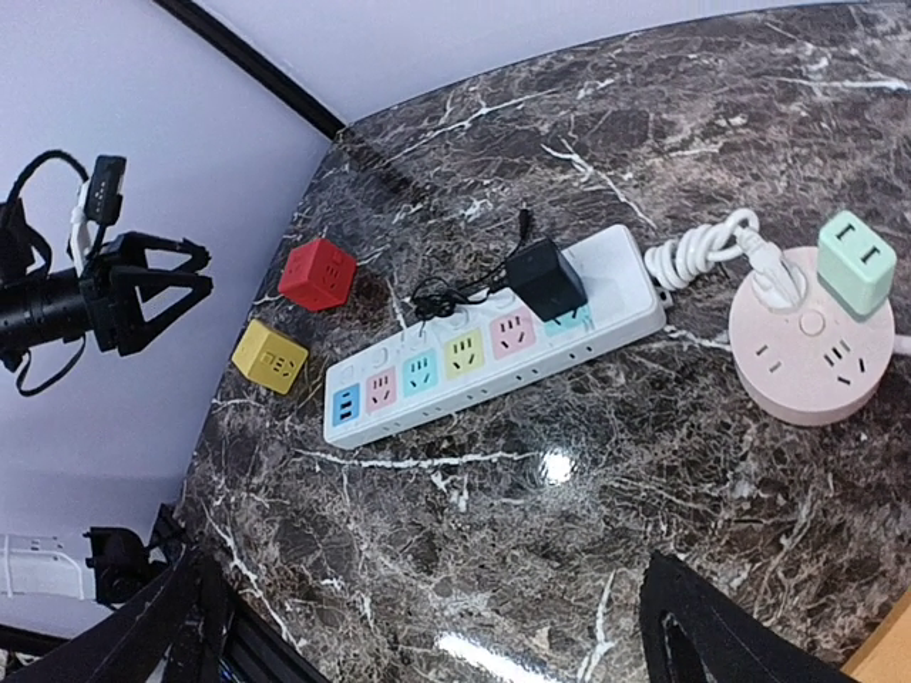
If the image were spun half a turn in its own plane, would the white power strip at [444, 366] lie to the right or left of the round socket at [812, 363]?
(A) right
(B) left
A

With the photo rotated by two full turns, is the black plug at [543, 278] to the left or right of the round socket?
(A) left
(B) right
A

